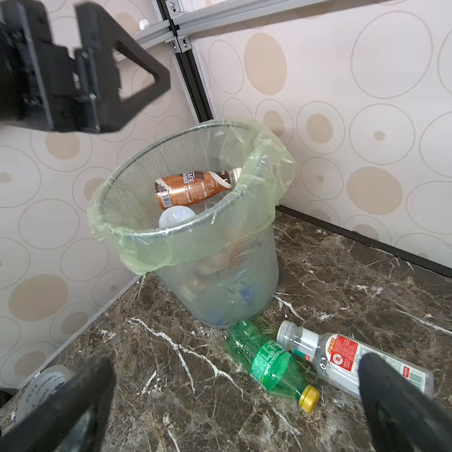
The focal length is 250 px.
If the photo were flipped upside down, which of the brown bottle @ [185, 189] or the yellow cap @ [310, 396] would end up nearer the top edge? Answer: the yellow cap
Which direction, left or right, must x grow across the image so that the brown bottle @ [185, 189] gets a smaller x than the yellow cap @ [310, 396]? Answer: right
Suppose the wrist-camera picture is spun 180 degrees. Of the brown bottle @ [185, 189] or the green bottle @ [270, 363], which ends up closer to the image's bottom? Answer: the brown bottle
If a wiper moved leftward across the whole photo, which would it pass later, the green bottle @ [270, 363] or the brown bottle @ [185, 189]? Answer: the brown bottle
